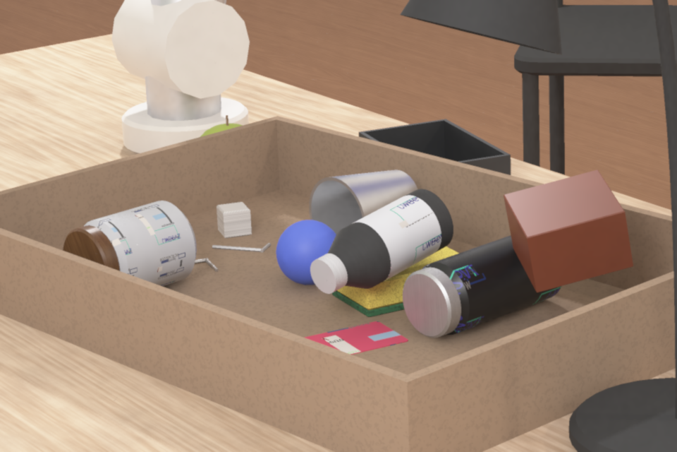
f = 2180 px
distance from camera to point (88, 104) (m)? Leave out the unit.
2.55
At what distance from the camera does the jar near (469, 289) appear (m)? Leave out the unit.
1.75
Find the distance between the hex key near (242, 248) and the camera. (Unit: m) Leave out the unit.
2.00
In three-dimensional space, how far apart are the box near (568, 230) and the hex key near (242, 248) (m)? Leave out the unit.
0.40
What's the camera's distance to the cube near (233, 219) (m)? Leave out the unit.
2.03
